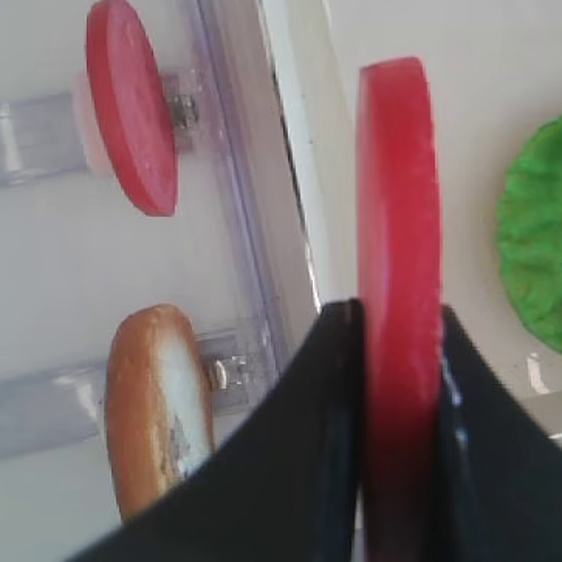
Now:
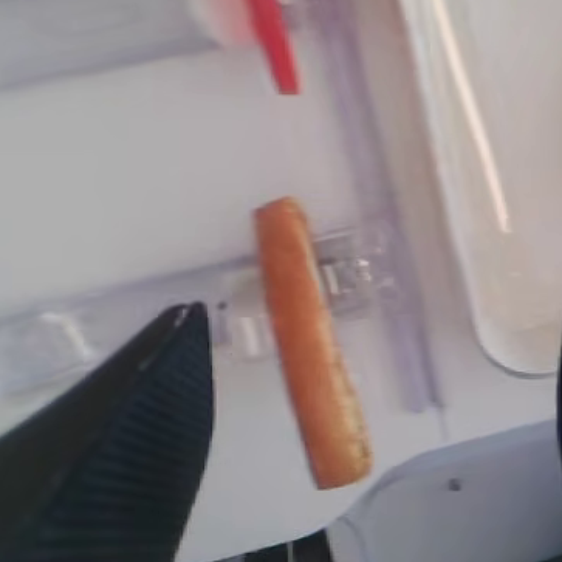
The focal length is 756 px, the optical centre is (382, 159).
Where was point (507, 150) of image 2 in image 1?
hidden
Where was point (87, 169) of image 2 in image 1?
out of view
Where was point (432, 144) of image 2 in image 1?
[318, 251]
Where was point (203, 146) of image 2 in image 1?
[106, 250]
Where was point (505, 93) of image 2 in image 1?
hidden
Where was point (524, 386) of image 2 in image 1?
hidden
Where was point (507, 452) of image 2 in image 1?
hidden
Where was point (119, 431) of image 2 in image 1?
on the gripper
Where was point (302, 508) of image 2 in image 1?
out of view
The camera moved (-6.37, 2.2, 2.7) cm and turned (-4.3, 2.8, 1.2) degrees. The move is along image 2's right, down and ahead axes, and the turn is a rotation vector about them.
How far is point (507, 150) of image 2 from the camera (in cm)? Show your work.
In image 1: hidden, so can't triangulate
Depth by eye ≈ 31.3 cm
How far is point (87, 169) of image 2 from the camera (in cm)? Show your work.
In image 1: out of view, so can't triangulate
Depth by eye ≈ 29.0 cm
